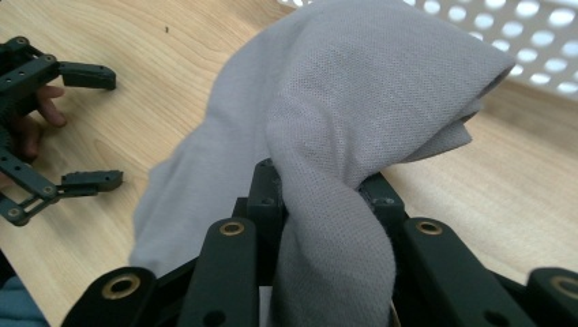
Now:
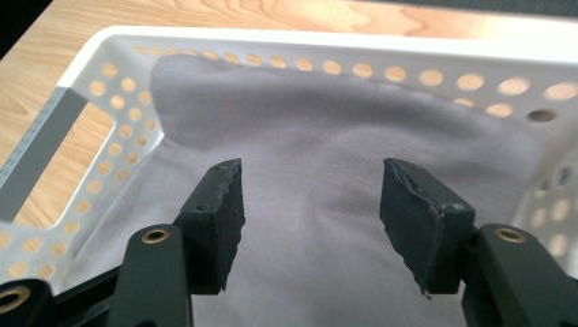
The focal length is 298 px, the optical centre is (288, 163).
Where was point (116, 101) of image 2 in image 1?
out of view
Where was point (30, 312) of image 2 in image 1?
on the gripper
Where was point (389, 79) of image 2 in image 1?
out of view
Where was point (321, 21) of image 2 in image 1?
out of view
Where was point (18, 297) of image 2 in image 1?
on the gripper
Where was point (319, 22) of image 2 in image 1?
out of view
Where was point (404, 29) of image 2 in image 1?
out of view
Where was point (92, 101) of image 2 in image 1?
out of view
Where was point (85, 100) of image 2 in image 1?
out of view
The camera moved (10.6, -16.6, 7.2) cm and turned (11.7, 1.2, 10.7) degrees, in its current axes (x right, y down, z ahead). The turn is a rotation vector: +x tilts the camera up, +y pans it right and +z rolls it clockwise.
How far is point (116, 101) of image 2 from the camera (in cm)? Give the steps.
In image 1: out of view, so can't triangulate
Depth ≈ 19.7 cm
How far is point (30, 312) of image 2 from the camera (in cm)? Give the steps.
In image 1: it moves with the camera, so can't triangulate
Depth ≈ 5.1 cm
